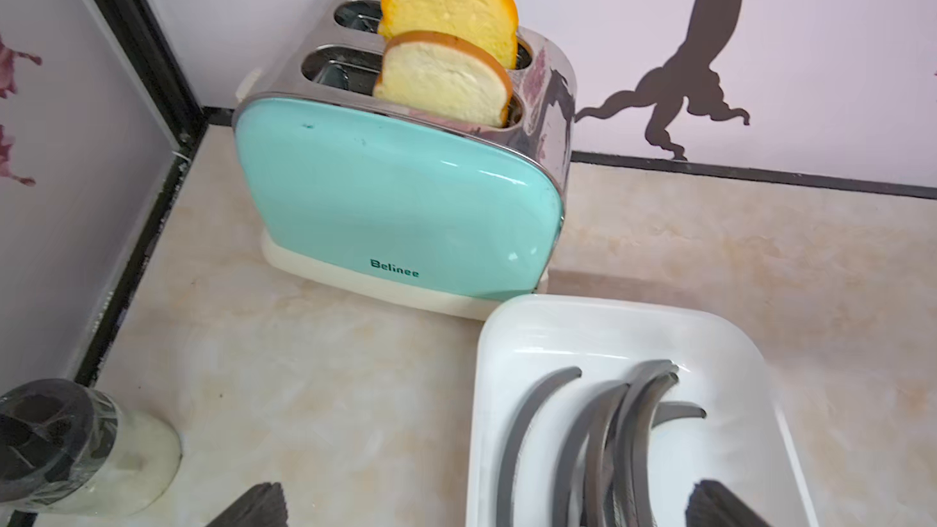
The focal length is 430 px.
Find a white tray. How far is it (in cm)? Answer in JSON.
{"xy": [542, 333], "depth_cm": 38.6}
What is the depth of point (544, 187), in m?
0.287
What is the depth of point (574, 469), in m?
0.358
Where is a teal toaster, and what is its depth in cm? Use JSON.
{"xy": [410, 205], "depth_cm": 29.9}
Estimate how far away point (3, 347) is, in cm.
33.0
